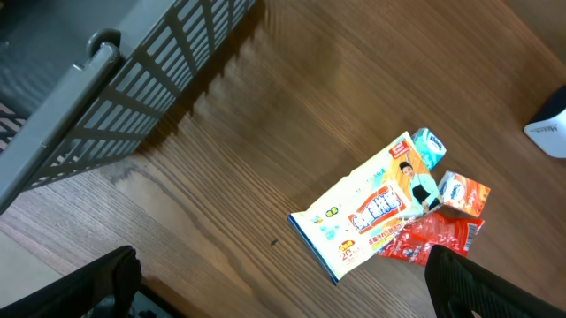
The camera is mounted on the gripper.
Along the camera's depth axis, how much farther is the surface at [101, 161] than the surface at [89, 297], in centimeters? No need to be exact. Just the number.
Answer:
23
Work out how far the surface at [408, 177] is from the camera's viewpoint. Give it in centimeters. No need to be exact. Just the number.
Answer:
44
Is the camera closer to the surface at [71, 119] than to the surface at [427, 132]? Write 1 for yes and 0 for no.
Answer:
1
